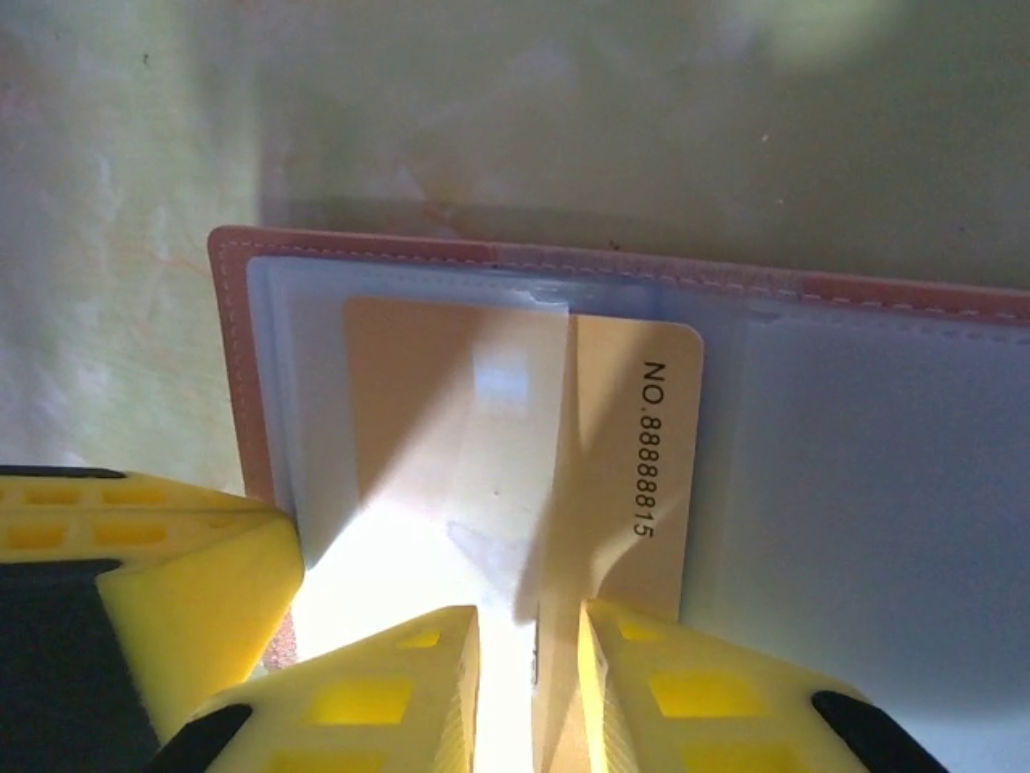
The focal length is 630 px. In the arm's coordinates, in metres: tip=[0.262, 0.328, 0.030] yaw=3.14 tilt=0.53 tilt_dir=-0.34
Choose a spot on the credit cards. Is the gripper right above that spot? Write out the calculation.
Credit cards: at (636, 435)
Going straight down, the gripper lands at: (564, 594)
Error right in the picture ~ 0.012 m
Error up in the picture ~ 0.029 m
Picture right, in the arm's axes = (cos(yaw), sin(yaw)) = (cos(3.14), sin(3.14)) = (-1.000, 0.002)
Picture up, in the arm's axes = (-sin(yaw), cos(yaw)) = (-0.002, -1.000)
Move = error right * picture right + error up * picture up = 0.012 * (-1.000, 0.002) + 0.029 * (-0.002, -1.000) = (-0.012, -0.029) m
Target = tip + move = (0.262, 0.328) + (-0.012, -0.029) = (0.250, 0.299) m
Distance to move = sqrt((-0.012)**2 + (-0.029)**2) = 0.031 m
Lined up (within 0.02 m)? 0.031 >= 0.02, so no
